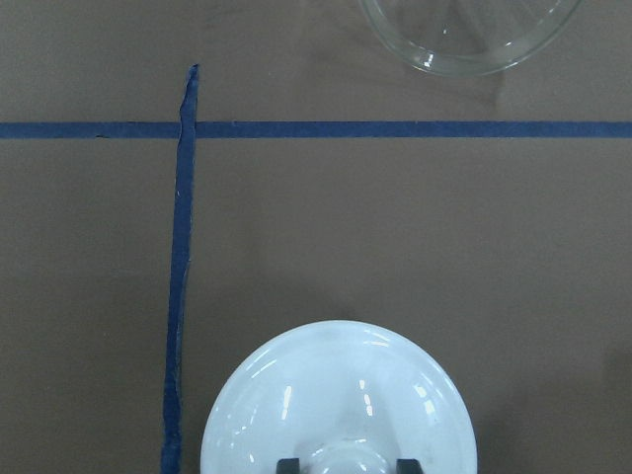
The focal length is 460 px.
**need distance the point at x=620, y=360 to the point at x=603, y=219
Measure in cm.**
7

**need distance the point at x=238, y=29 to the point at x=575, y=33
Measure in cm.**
20

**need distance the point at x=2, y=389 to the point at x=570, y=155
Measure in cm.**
32

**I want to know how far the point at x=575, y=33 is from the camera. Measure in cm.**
27

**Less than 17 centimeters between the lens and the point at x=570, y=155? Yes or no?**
no

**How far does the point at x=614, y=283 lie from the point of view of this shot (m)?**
0.24

